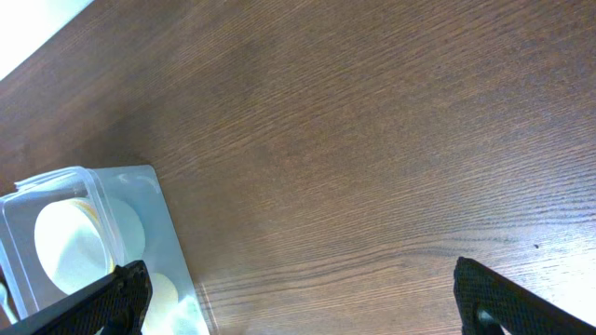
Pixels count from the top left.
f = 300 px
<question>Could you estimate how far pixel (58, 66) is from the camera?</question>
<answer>roughly 413 millimeters</answer>
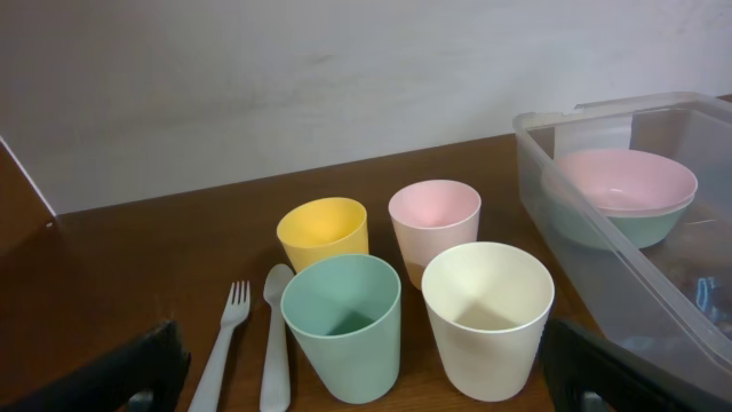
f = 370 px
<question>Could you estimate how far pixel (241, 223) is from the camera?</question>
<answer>roughly 512 millimeters</answer>
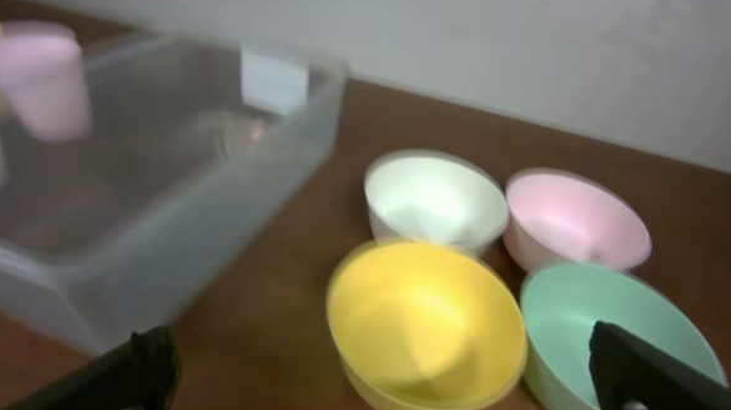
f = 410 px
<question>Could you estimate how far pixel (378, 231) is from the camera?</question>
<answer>roughly 333 millimeters</answer>
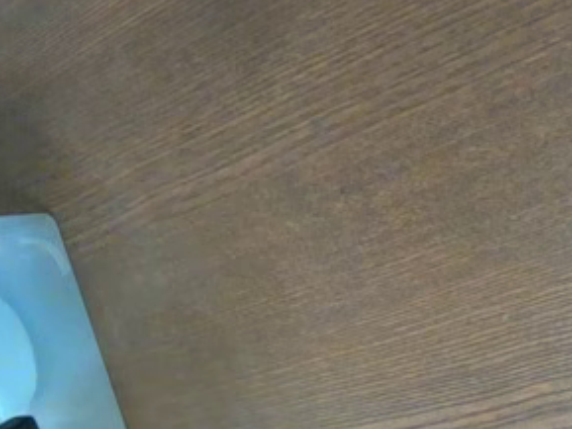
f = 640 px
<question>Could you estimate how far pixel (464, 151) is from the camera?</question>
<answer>roughly 291 millimeters</answer>
